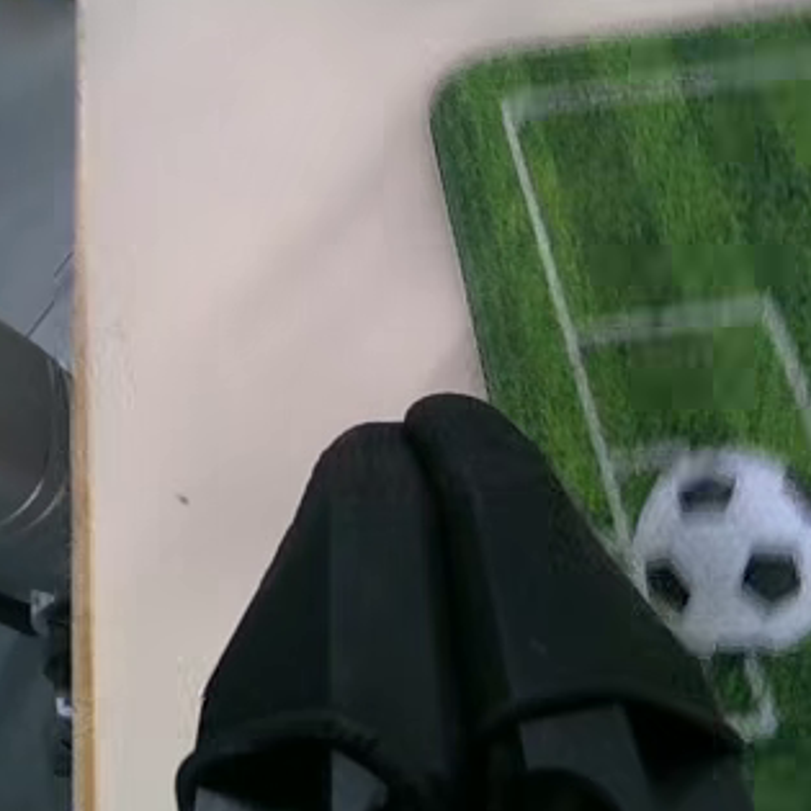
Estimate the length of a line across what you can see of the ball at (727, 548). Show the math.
True size ~ 2.6 cm
Opposite edges: (662, 472), (805, 638)
Size in pixels = sqrt((805 - 662)**2 + (638 - 472)**2) = 219 px
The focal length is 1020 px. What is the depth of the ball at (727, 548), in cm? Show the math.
Distance = focal length * true size / size in pixels = 1020 * 2.6 / 219 = 12.1 cm
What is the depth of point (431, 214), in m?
0.162
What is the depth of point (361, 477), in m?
0.079
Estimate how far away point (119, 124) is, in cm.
18.0
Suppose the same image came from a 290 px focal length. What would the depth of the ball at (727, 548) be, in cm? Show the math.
Distance = focal length * true size / size in pixels = 290 * 2.6 / 219 = 3.4 cm
